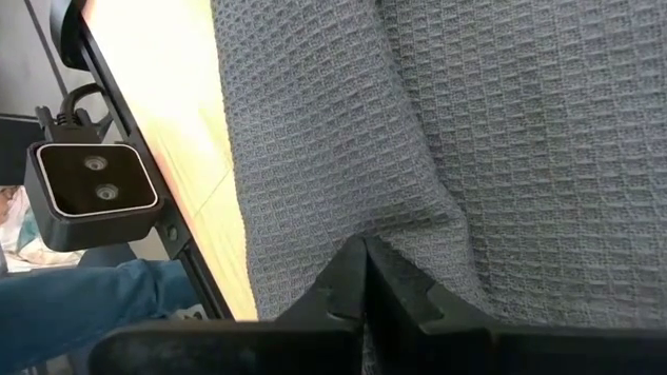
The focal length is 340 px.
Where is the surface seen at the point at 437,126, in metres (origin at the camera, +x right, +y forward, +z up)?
(0.031, 0.103, 0.018)

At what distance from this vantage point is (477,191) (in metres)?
0.099

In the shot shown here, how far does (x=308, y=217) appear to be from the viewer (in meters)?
0.115

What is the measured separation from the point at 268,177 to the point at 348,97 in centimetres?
4.0

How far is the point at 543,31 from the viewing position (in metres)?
0.088

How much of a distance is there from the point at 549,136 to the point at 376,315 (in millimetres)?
65

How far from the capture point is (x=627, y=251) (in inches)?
3.21

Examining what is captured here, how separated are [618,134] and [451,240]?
0.156ft

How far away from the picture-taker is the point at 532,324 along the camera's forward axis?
93mm

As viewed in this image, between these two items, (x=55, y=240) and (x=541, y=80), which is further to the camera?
(x=55, y=240)

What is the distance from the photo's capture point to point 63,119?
18.9 centimetres

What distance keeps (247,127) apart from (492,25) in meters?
0.084

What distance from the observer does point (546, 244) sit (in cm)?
9.1

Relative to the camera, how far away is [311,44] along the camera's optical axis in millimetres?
104

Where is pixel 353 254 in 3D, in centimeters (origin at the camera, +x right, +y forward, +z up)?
(0.5, 8.8, -1.7)

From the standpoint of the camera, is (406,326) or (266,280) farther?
(266,280)

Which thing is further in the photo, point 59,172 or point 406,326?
point 59,172
